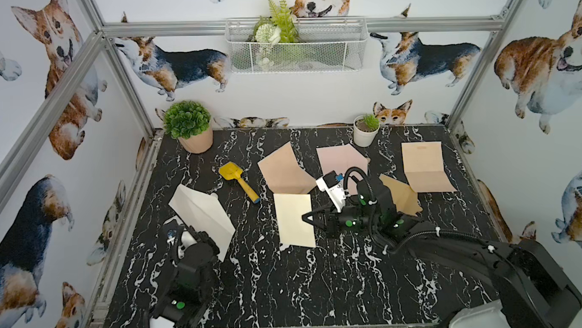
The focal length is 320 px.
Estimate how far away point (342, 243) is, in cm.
94.2
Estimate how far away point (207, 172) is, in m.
1.114
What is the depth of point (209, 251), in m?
0.647
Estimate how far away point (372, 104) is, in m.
1.215
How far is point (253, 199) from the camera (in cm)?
101.7
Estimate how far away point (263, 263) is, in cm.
90.2
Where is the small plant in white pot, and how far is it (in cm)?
(366, 126), 113.1 cm
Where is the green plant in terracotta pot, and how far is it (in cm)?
(188, 122), 103.6 cm
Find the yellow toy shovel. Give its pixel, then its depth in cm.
(231, 171), 108.9 cm
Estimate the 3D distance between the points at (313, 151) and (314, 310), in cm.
54.5
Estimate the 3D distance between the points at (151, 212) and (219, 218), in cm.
23.3
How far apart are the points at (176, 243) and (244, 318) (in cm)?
34.2
